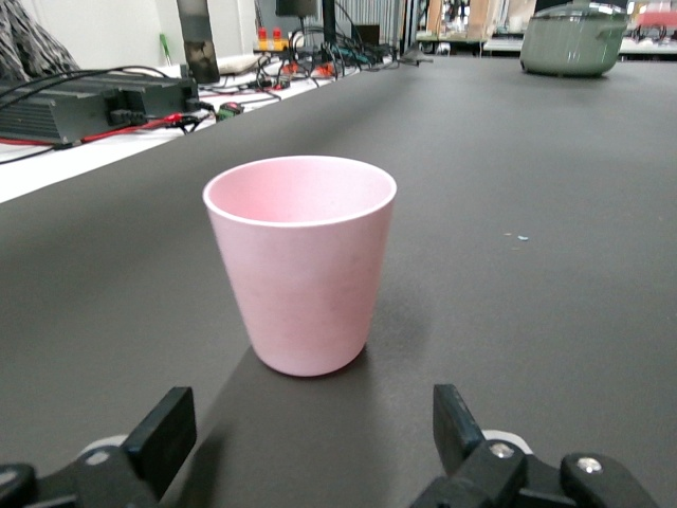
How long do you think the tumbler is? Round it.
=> Best guess, 10 centimeters.
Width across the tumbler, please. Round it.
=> Close to 7 centimeters.
